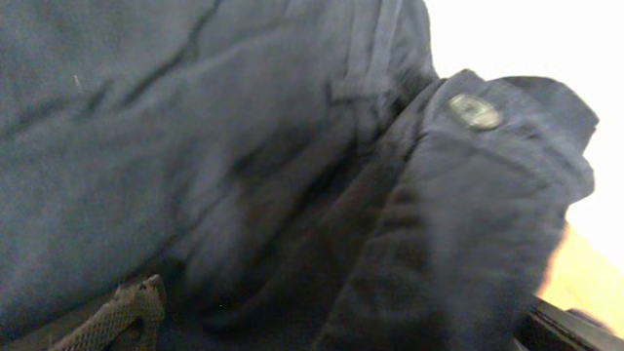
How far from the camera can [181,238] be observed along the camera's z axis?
13.7 cm

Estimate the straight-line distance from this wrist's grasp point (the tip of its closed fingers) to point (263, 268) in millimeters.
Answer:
53

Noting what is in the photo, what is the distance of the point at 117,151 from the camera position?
13.4 centimetres

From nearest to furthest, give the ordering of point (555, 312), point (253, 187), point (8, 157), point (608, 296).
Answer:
point (555, 312) < point (8, 157) < point (253, 187) < point (608, 296)

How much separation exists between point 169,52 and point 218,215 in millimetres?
88

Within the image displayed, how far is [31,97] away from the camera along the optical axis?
125 mm

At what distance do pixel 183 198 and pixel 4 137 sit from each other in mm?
67

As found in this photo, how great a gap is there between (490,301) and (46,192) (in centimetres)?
15.3

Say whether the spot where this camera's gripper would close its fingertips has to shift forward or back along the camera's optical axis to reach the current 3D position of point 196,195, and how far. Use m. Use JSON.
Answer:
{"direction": "forward", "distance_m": 0.050}

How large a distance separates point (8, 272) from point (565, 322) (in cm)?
16.0

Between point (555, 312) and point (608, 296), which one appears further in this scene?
point (608, 296)

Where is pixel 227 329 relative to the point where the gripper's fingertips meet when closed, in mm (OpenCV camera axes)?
(-34, 28, 31)

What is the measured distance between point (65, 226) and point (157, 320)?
0.057 meters

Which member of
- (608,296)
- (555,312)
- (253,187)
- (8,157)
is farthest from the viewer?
(608,296)

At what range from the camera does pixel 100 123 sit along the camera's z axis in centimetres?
13.4

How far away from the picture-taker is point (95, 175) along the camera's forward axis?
0.127 metres

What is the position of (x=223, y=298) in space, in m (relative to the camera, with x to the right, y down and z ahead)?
(-0.038, 0.051, 0.132)

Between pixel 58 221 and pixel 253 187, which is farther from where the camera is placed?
pixel 253 187

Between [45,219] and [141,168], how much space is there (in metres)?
0.038

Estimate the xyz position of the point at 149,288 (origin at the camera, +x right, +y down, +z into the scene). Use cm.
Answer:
(-4.6, 3.1, 8.8)

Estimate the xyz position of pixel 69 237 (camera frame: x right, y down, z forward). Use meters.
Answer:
(-0.091, 0.023, 0.116)

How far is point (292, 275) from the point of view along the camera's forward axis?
140 millimetres

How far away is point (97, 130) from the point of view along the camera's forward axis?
0.436 ft

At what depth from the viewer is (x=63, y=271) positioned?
0.112 metres

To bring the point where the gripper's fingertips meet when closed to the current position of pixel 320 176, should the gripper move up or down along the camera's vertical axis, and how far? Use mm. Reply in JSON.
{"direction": "up", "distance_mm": 33}

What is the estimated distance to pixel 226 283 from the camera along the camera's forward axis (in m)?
0.135

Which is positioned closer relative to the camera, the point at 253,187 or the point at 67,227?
the point at 67,227
